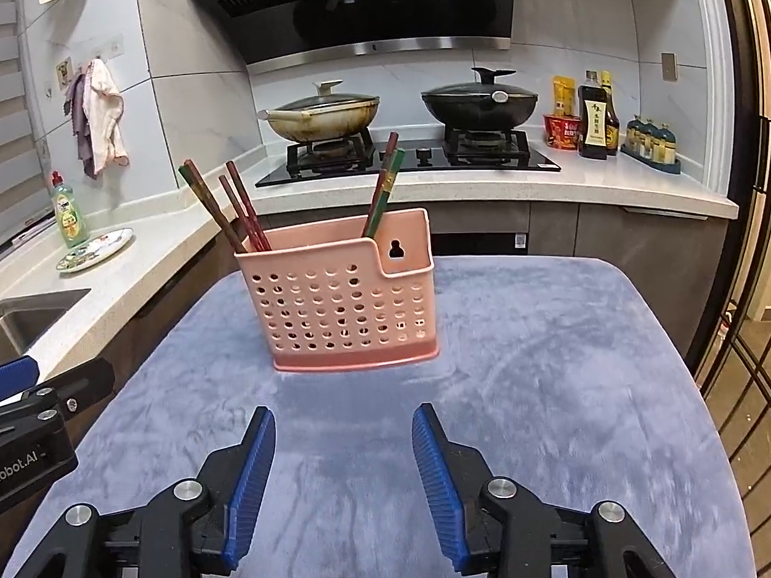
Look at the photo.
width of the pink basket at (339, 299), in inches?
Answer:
~7.0 inches
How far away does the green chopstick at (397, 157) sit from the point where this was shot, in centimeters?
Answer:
~28.7 centimeters
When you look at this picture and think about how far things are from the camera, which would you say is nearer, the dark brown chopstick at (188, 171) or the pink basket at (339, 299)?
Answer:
the dark brown chopstick
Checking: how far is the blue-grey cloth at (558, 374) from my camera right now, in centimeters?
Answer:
~33.9 centimeters
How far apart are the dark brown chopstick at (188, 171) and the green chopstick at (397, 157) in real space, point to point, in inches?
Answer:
~7.2 inches
